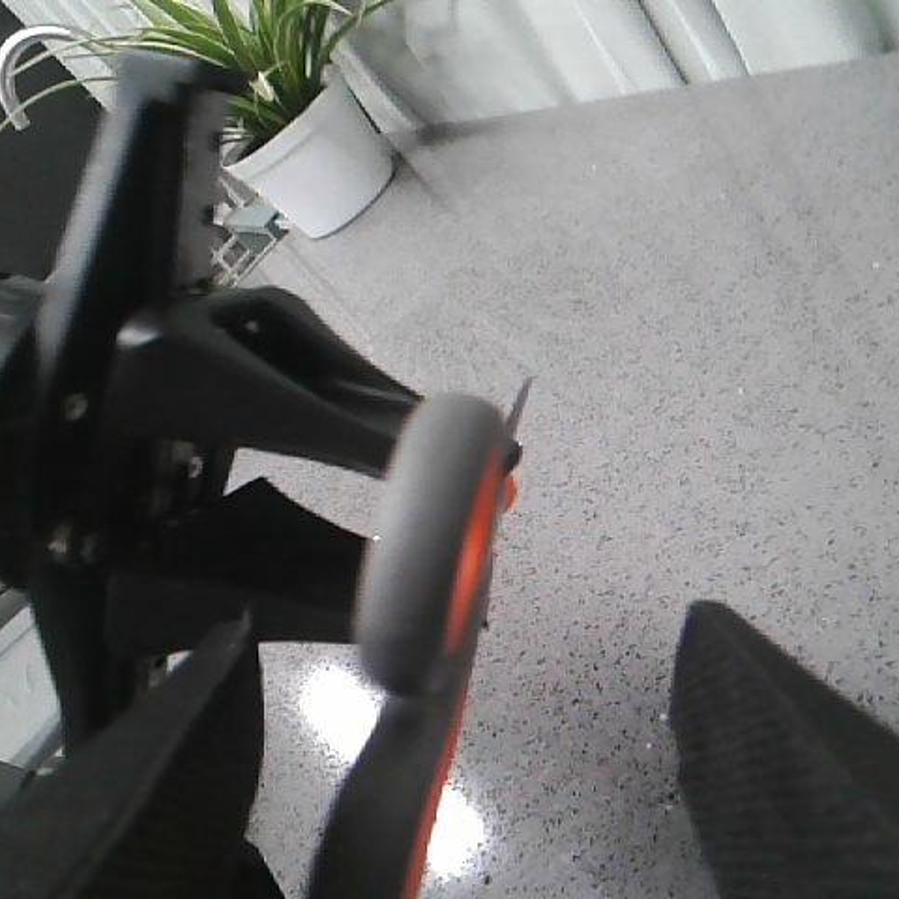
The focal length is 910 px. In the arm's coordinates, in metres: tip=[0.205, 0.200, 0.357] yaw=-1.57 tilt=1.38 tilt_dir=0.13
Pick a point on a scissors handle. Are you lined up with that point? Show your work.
Scissors handle: pixel (435, 544)
Spot straight below the gripper: (475, 679)
Offset right in the image ≈ 0.005 m (measured parallel to the ground, though from here the point appears left of the landing spot)
Offset up in the image ≈ 0.007 m
Image right, in the arm's axes = (cos(yaw), sin(yaw)) = (cos(-1.57), sin(-1.57)) = (0.001, -1.000)
Image up, in the arm's axes = (-sin(yaw), cos(yaw)) = (1.000, 0.001)
Move = offset right · image right + offset up · image up = 0.005 · (0.001, -1.000) + 0.007 · (1.000, 0.001) = (0.007, -0.005) m
Target = tip + move = (0.205, 0.200) + (0.007, -0.005) = (0.212, 0.195) m
Distance to move = √(0.007² + (-0.005)²) = 0.009 m
Lined up (within 0.02 m)? 0.009 < 0.02, so yes
